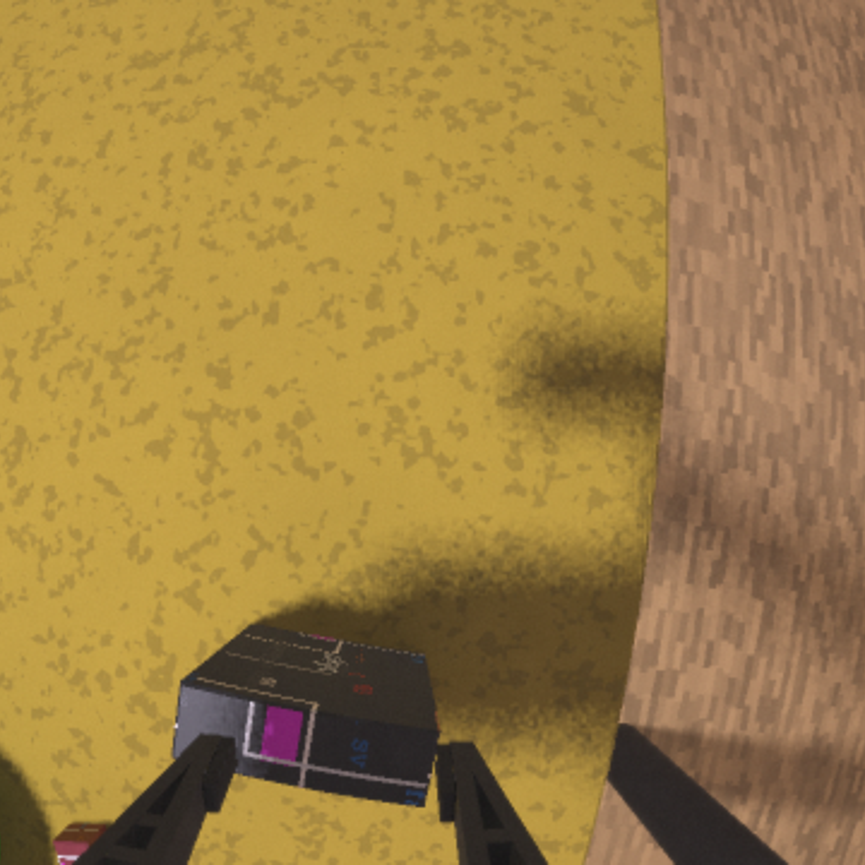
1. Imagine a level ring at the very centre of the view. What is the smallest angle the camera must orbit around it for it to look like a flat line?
83 degrees
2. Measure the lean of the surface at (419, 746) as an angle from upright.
89 degrees
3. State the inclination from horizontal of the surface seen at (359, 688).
90 degrees
